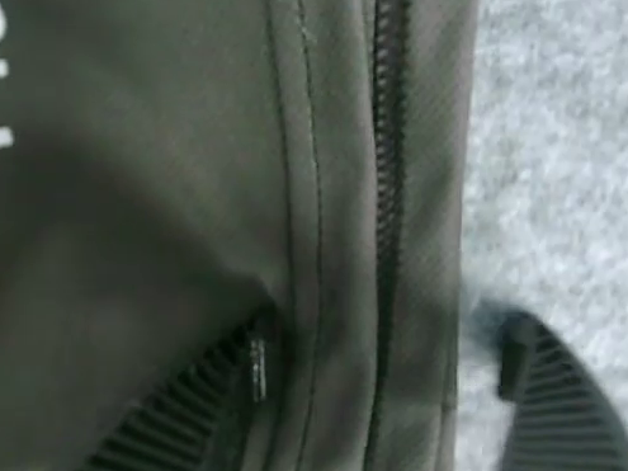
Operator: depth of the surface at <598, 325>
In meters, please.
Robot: It's about 0.116 m away.
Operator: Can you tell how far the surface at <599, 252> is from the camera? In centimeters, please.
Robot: Looks like 11.5 cm.
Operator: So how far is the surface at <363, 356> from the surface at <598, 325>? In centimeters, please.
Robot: Somewhere around 4.9 cm.
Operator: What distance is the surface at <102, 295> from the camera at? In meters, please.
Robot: Around 0.119 m.
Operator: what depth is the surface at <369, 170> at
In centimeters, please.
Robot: Its depth is about 11.1 cm.
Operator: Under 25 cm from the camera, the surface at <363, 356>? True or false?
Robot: True.
